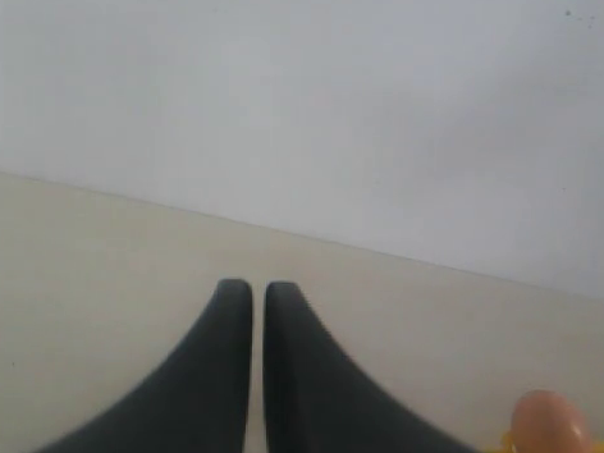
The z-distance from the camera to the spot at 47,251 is 60.3 cm.
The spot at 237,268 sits 62.9 cm from the camera.
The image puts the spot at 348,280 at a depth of 64.3 cm.
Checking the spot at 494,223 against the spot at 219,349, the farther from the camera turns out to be the spot at 494,223.
